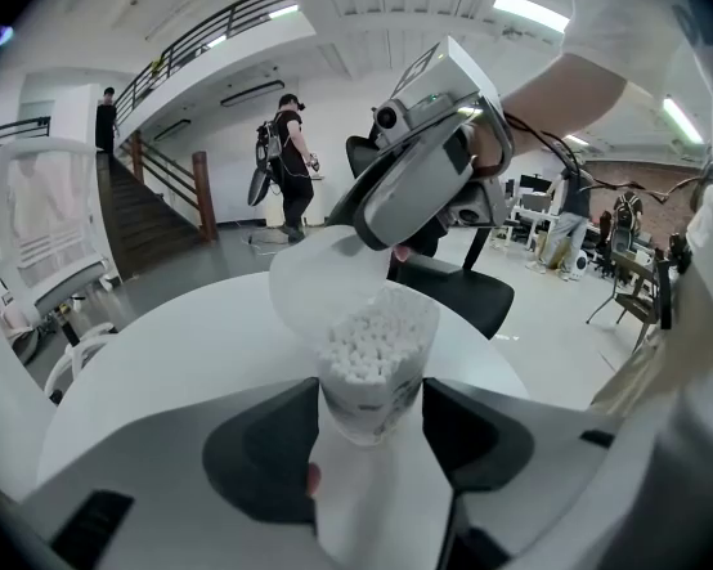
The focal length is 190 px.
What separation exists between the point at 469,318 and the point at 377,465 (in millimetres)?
567

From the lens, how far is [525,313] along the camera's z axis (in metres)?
1.30

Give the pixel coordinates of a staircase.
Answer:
(160, 216)

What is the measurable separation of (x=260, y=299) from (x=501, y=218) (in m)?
0.32

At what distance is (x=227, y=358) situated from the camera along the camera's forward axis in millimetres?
194

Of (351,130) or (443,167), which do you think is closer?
(443,167)

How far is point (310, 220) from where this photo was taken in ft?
10.66

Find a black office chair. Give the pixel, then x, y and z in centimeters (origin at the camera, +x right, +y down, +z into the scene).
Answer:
(469, 292), at (44.2, 3.0, 69.4)

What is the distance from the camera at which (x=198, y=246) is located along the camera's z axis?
240.5 centimetres

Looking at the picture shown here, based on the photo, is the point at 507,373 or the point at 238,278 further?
the point at 238,278

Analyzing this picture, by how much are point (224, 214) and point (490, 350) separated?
498.4cm

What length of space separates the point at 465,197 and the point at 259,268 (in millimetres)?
1716

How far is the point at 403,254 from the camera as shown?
15.3cm

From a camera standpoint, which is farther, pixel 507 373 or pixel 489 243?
pixel 489 243

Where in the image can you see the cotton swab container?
(373, 378)

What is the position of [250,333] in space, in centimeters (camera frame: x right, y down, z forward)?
(-13.5, 6.2, 22.8)

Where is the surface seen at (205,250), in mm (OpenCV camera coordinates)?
(-1996, -457, 2207)

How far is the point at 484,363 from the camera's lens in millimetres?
175

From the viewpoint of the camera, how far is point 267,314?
0.26m

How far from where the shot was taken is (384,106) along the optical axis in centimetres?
11.7
